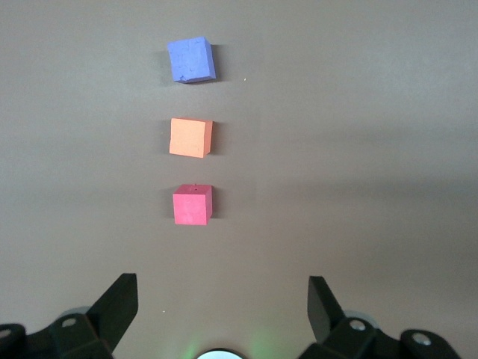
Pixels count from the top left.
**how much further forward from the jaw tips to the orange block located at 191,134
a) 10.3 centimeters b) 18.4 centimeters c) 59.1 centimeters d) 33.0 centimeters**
d

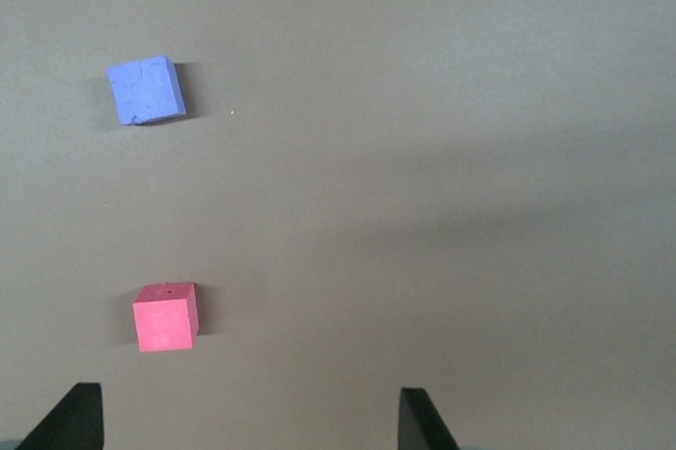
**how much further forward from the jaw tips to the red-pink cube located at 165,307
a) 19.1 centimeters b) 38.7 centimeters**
b

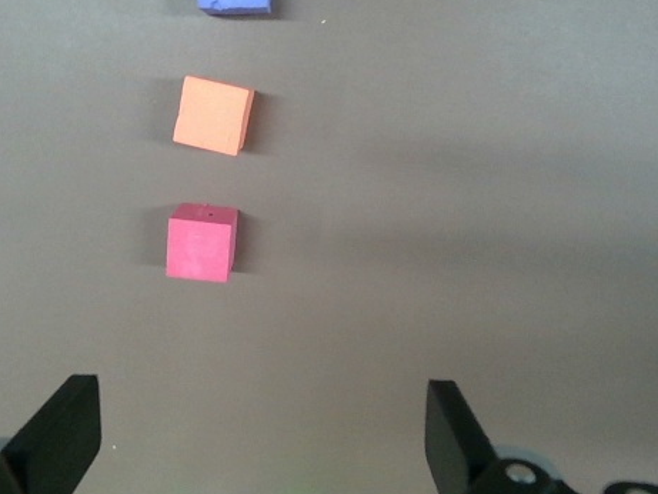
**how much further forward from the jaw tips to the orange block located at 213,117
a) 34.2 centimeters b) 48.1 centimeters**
a

